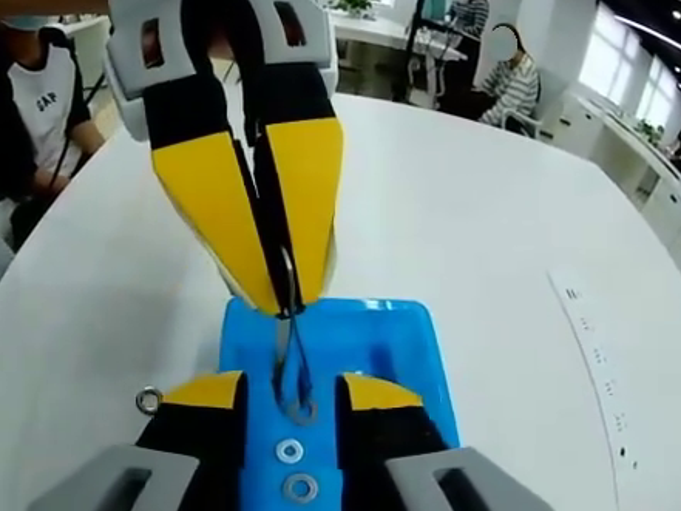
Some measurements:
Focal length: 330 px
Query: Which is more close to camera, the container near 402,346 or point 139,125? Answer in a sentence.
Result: The closer one is point 139,125.
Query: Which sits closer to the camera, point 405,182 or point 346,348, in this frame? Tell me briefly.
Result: Point 346,348, it seems.
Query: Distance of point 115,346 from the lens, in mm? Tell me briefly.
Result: About 183mm from the camera.
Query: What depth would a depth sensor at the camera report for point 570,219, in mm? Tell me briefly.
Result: Close to 449mm.
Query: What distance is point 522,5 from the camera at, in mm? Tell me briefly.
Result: Somewhere near 2703mm.
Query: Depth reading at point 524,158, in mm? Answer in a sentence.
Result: It's roughly 586mm from the lens.
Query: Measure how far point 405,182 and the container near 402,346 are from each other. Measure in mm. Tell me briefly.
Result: Looks like 246mm.
